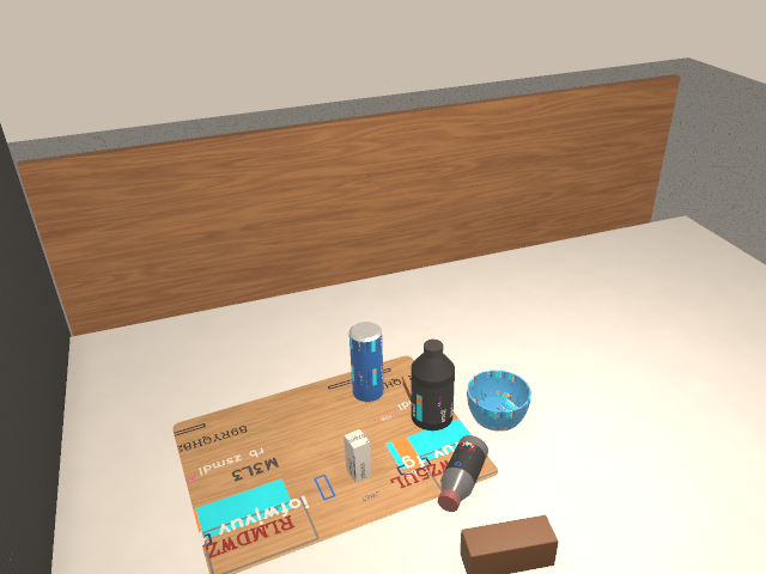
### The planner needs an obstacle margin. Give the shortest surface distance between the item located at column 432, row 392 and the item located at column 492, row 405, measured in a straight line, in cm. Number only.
2.1

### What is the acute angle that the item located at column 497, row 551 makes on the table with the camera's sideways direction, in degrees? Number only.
11

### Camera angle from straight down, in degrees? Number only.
58

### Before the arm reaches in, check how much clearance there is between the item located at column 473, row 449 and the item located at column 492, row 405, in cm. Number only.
5.7

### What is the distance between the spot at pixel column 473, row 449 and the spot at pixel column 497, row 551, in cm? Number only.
17.6

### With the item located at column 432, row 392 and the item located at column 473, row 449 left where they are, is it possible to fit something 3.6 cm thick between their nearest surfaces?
Yes.

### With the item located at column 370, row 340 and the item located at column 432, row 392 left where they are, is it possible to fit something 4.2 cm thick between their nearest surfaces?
Yes.

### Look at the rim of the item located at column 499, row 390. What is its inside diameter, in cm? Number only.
9.6

